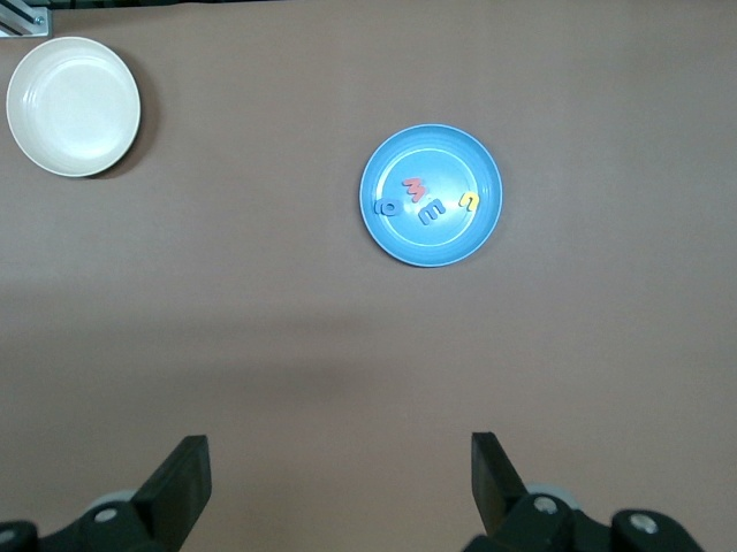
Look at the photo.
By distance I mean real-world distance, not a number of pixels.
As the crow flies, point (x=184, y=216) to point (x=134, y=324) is 183 mm.
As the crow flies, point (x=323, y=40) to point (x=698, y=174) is 562 mm.
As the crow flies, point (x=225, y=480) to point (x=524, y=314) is 514 mm.
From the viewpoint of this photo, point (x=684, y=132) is 615 mm away.
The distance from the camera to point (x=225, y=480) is 676 mm.
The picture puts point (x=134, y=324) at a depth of 674 mm.
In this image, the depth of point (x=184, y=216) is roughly 661 mm.
